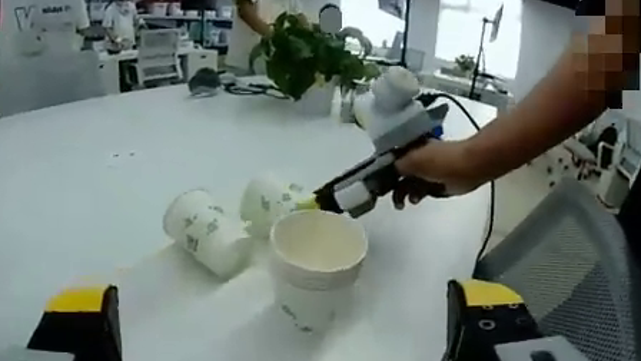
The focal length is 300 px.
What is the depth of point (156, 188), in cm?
45.6
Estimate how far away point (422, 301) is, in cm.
27.5
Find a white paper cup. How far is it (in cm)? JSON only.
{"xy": [318, 245], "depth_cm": 24.6}
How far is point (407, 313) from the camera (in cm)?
26.1
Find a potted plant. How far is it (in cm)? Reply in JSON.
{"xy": [308, 60], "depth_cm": 82.0}
